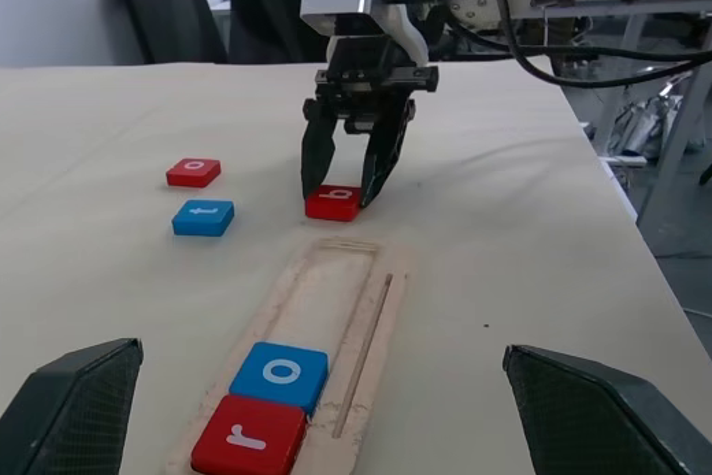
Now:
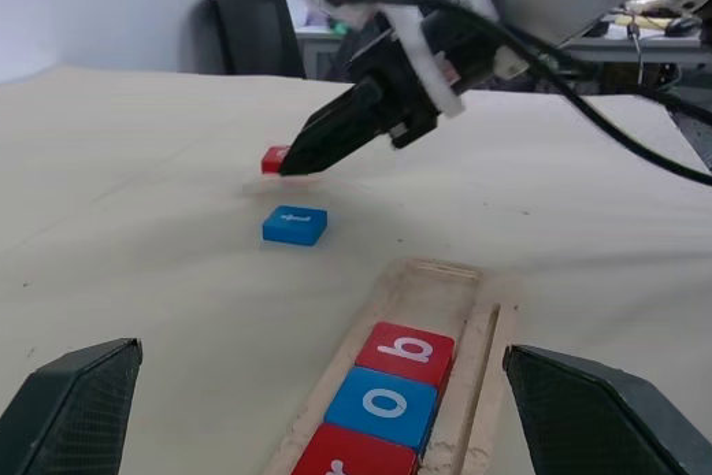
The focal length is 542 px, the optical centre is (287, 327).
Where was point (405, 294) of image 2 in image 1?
[305, 273]
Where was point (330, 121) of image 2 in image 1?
moved
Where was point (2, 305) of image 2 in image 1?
out of view
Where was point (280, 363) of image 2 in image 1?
[192, 347]
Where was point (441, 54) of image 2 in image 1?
moved
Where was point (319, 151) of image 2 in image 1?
moved
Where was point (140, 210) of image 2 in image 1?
[57, 213]
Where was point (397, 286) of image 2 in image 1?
[299, 266]
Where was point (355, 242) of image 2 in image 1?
[263, 228]
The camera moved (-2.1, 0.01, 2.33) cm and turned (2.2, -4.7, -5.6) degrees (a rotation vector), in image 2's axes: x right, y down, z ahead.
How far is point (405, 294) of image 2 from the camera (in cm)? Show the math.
In image 1: (305, 273)
Lens distortion: small
With the camera's turn undone = (305, 273) rotated by (-2.2, 4.7, 5.6) degrees = (354, 298)
Shift in x = 354 − 405 = -51 px
Pixels from centre = 354 − 287 = 67 px
Depth = (focal length × move right − pixels from centre × move ahead) / shift = (542 × (-2.1) − 67 × 2.33) / (-51) = (-1138.2 − 156.11) / (-51) = -1294.31 / (-51) = 25.4 cm
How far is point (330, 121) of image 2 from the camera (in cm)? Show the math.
In image 1: it moved, so can't triangulate
Depth ≈ 32.3 cm
